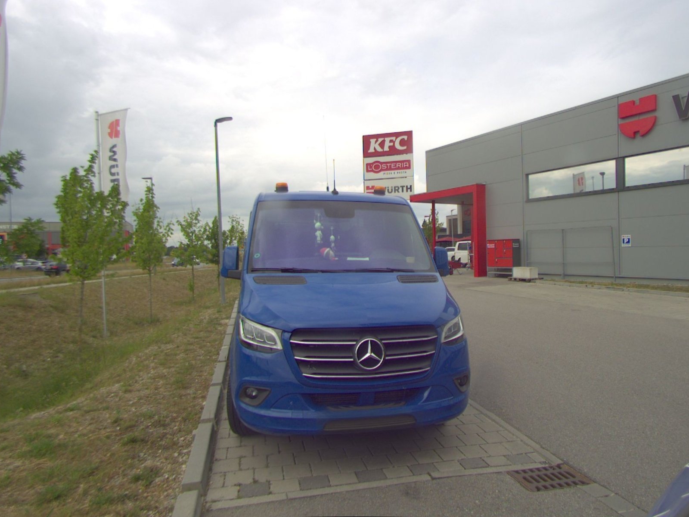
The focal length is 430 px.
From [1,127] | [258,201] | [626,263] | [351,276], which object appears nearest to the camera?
[351,276]

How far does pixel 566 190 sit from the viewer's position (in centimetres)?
1715

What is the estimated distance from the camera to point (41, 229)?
689 centimetres

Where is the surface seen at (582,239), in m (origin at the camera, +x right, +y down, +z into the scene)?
(9.38, -0.73, 16.56)

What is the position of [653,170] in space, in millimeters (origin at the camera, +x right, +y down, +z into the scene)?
(10652, -2911, 14413)

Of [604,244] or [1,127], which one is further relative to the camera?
[604,244]

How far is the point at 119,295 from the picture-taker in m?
22.9

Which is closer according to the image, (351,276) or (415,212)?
(351,276)

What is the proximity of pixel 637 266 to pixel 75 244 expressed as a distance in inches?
719

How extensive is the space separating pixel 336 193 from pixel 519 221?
1643 cm

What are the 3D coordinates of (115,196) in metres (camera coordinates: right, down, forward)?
(-6.90, -1.79, 13.06)

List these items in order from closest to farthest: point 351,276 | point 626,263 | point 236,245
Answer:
1. point 351,276
2. point 236,245
3. point 626,263

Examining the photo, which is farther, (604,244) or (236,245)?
(604,244)

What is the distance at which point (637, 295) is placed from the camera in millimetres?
11213

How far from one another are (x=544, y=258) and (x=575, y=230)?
178 centimetres

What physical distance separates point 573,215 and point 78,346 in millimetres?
17787

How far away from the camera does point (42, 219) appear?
6.88 metres

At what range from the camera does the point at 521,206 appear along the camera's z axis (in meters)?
18.7

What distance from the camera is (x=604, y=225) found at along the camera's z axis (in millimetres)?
15819

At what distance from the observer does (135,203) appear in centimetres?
1909

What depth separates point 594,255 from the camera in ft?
53.1

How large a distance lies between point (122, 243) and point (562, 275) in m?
16.3

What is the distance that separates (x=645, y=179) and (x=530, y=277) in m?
5.09
